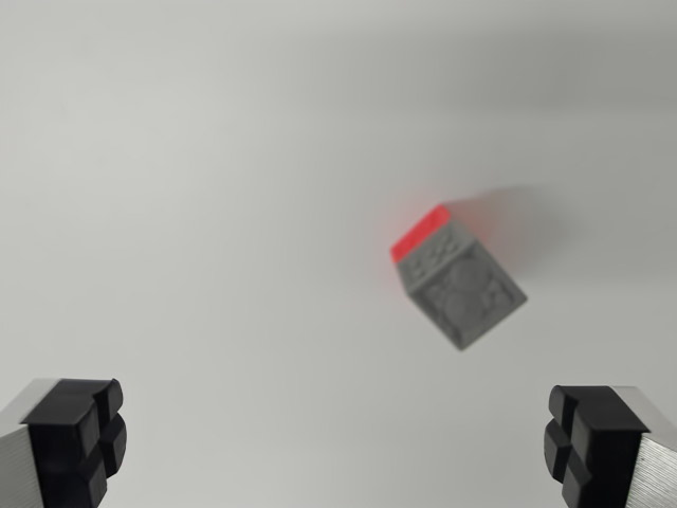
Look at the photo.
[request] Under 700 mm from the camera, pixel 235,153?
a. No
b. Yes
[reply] b
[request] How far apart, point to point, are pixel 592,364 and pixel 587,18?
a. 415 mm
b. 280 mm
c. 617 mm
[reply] b
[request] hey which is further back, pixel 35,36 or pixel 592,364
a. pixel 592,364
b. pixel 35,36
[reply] a
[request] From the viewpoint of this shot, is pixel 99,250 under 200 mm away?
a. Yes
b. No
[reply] b
